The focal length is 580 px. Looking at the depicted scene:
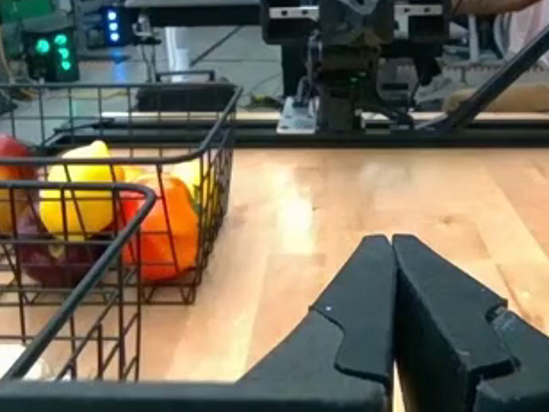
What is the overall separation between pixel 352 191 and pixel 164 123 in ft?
1.13

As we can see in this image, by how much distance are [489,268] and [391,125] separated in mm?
369

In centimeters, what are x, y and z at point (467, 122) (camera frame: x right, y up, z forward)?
(27.8, 12.0, 80.0)

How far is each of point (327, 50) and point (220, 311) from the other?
38.1 centimetres

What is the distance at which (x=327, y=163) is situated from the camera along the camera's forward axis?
732 millimetres

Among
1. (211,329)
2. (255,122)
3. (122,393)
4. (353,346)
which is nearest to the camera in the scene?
(122,393)

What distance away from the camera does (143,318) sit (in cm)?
43.5

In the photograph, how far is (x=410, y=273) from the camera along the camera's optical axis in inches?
3.45

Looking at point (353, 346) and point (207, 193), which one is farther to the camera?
point (207, 193)

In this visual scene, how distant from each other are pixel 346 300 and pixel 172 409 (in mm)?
45

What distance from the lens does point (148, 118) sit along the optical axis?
2.943 feet

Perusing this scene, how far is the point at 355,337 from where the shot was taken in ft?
0.22

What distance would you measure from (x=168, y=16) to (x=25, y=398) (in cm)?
145.5

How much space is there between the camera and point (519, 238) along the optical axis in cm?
51.9

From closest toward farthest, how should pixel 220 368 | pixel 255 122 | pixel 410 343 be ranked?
pixel 410 343 < pixel 220 368 < pixel 255 122

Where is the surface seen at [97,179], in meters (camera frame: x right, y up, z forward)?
(-0.130, 0.020, 0.442)

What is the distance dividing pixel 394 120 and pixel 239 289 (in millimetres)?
435

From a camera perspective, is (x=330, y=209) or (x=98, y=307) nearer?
(x=98, y=307)

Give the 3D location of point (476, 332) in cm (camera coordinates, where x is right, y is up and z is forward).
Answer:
(2.4, -1.5, 6.8)

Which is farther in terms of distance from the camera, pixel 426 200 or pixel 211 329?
pixel 426 200

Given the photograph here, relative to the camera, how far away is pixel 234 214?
23.57 inches

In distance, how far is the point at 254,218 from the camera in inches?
23.30

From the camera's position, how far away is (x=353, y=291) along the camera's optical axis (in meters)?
0.08
